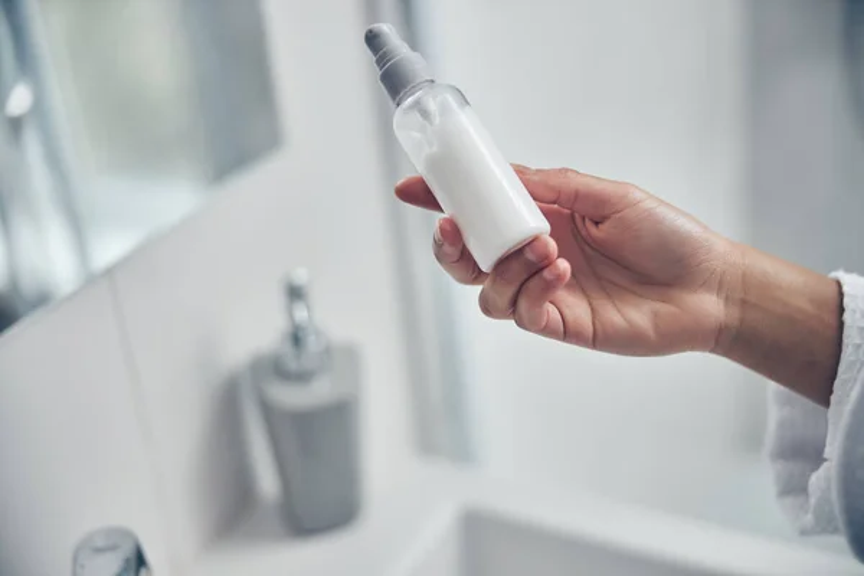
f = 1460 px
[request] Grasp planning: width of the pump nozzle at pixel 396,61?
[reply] 2.2 cm
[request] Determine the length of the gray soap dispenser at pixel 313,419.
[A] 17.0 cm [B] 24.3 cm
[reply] A
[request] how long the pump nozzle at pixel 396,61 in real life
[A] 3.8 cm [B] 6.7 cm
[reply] A
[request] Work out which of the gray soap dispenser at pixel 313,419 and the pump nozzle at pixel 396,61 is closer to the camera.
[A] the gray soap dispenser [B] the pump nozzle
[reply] B
